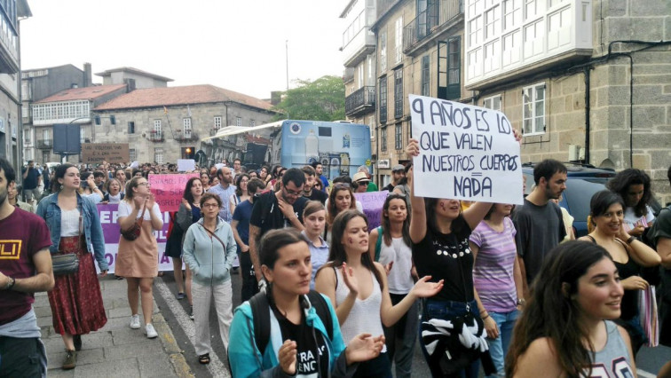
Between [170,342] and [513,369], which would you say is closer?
[513,369]

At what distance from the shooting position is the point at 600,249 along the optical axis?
2.17 metres

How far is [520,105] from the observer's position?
18.3 metres

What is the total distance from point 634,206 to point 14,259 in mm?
4869

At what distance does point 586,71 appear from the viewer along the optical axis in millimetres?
15398

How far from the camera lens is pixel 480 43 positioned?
1970 centimetres

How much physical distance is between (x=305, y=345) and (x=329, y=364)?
0.17m

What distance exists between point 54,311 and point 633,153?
47.7 ft

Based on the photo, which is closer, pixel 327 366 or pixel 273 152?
pixel 327 366

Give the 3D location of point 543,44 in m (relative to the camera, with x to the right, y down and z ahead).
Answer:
(6.00, -4.16, 16.28)

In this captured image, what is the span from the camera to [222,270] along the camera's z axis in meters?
5.73

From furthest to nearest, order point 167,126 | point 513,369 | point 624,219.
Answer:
point 167,126 → point 624,219 → point 513,369

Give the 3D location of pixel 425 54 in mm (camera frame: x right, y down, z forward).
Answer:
(4198, -6266, 26297)

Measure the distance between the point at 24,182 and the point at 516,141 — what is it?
62.8 ft

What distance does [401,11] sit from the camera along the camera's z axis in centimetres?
2966

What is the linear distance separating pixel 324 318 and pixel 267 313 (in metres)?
0.34

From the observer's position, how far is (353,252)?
3.70m

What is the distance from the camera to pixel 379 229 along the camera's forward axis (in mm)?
4840

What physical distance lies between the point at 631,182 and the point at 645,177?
0.16 metres

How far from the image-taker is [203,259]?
5723 mm

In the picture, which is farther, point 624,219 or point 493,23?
point 493,23

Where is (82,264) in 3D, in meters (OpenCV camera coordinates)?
(-2.53, 0.76, 5.62)

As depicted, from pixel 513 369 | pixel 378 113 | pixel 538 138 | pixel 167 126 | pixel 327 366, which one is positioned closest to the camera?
pixel 513 369
